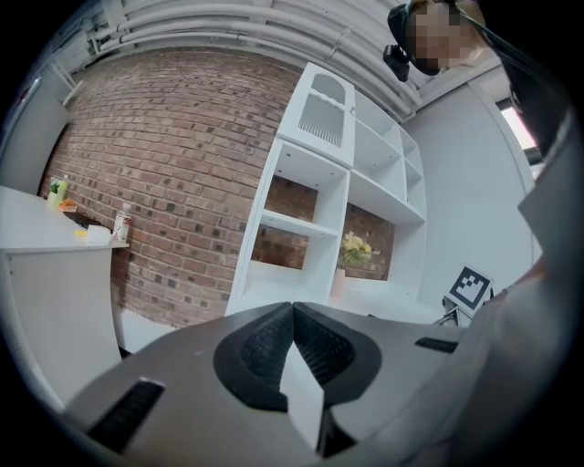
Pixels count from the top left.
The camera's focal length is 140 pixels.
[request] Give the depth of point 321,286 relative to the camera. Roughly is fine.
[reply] about 0.44 meters
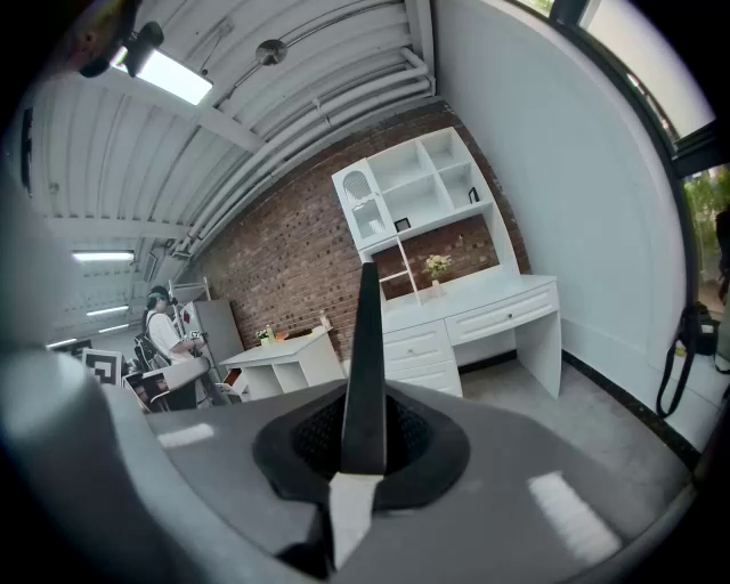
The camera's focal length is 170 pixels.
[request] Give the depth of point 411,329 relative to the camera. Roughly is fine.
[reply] about 0.79 meters
